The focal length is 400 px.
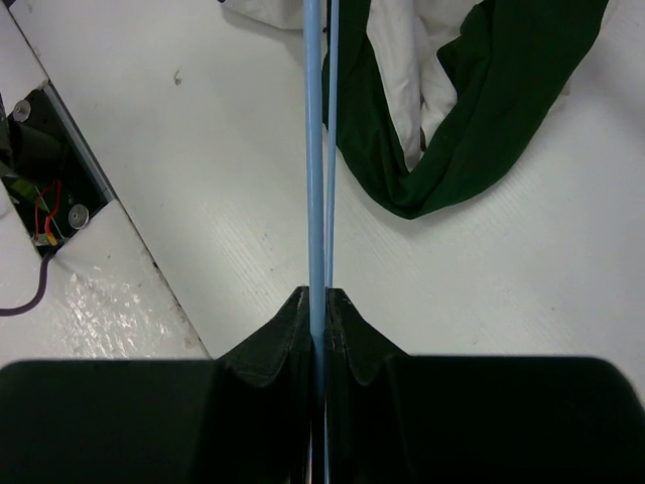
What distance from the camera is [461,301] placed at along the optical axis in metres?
0.344

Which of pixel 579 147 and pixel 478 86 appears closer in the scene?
pixel 478 86

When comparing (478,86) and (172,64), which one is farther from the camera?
(172,64)

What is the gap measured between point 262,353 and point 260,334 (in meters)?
0.013

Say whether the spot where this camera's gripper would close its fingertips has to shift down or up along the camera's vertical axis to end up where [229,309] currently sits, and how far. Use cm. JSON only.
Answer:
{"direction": "down", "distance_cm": 4.9}

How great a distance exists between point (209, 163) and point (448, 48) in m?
0.260

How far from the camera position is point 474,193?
32.2 centimetres

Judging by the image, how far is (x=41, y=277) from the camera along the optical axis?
47.8 cm

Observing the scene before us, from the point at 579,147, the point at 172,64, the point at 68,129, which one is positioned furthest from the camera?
the point at 68,129

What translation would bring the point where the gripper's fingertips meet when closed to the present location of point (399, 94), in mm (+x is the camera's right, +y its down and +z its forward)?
(64, -138, 168)

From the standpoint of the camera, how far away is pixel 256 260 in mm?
401

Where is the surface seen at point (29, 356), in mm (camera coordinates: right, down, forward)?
(-347, 139, 471)

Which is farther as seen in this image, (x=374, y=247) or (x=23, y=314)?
(x=23, y=314)

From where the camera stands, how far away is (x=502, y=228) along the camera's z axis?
340 millimetres

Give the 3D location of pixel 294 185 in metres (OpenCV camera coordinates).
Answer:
(-0.024, -0.055, 0.398)

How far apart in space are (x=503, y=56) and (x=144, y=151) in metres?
0.376

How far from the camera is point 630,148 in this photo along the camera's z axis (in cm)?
31.9

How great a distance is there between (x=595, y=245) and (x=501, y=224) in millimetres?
73

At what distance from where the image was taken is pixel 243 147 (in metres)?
0.419

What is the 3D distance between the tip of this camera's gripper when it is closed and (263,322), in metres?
0.257

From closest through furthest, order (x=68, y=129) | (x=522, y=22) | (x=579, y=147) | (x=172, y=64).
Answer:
(x=522, y=22)
(x=579, y=147)
(x=172, y=64)
(x=68, y=129)

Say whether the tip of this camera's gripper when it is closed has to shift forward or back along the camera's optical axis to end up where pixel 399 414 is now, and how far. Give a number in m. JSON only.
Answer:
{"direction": "back", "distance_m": 0.110}

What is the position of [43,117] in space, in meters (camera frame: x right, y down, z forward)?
(-0.349, -0.156, 0.497)

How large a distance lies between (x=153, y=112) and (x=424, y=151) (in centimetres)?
31.8

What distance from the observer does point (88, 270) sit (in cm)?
45.9

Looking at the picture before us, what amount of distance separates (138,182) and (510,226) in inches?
15.43

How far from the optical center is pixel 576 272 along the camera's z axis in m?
0.321
